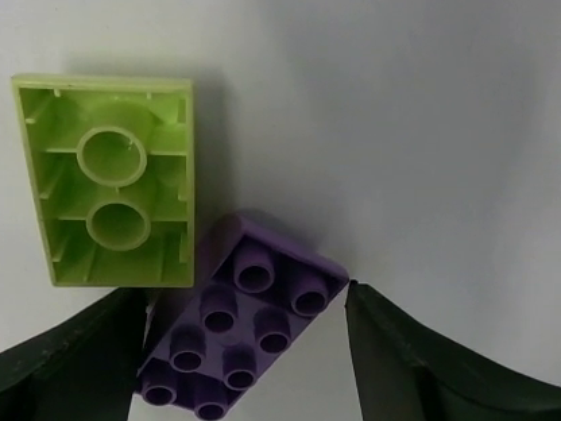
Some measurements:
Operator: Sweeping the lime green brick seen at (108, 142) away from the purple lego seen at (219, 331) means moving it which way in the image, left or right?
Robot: left
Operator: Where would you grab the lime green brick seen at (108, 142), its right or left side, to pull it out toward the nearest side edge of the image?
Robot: left
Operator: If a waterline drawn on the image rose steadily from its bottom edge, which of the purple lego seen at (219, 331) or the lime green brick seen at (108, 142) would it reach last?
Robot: the lime green brick
